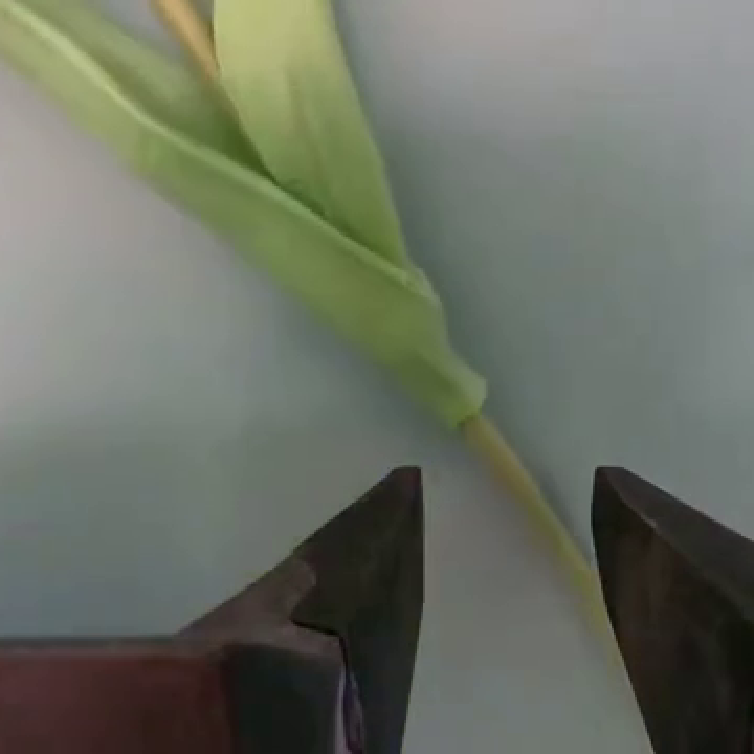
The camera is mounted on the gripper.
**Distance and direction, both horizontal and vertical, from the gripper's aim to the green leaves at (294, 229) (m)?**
Move 0.031 meters left and 0.044 meters up to align with the green leaves at (294, 229).

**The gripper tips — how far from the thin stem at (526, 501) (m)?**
Around 0.006 meters to the thin stem at (526, 501).

